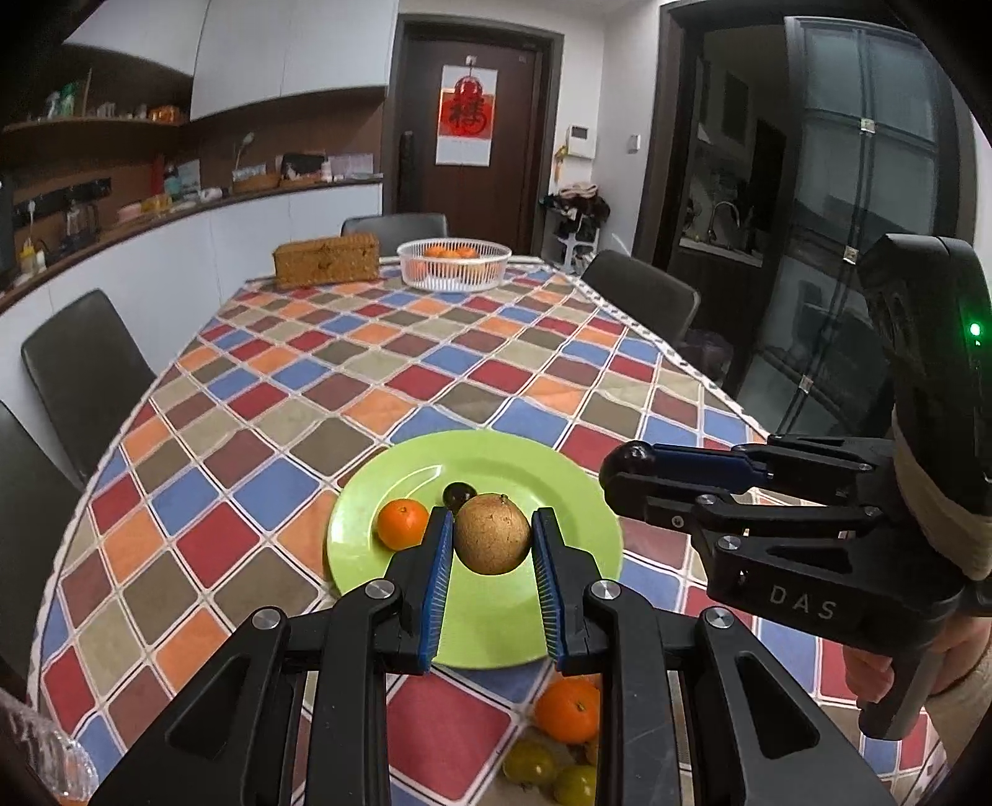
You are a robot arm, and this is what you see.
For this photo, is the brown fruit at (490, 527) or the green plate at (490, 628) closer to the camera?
brown fruit
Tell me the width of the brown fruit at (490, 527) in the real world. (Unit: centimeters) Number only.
2.4
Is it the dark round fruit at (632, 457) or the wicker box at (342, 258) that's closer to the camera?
dark round fruit
